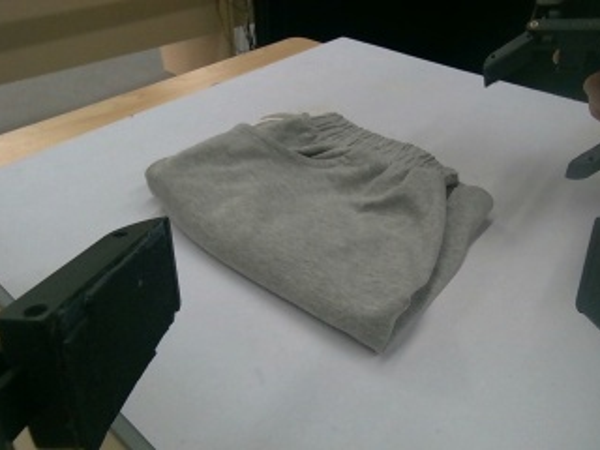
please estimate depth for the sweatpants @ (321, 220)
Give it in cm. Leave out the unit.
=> 28.9
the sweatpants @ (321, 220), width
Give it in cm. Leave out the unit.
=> 21.3
